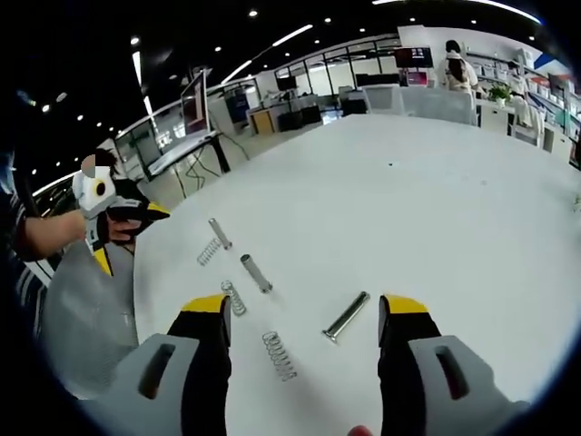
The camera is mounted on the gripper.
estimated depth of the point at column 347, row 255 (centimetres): 23
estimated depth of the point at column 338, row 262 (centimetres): 22
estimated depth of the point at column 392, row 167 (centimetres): 37
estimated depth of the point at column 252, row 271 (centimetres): 19
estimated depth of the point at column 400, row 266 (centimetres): 19
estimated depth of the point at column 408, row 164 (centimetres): 37
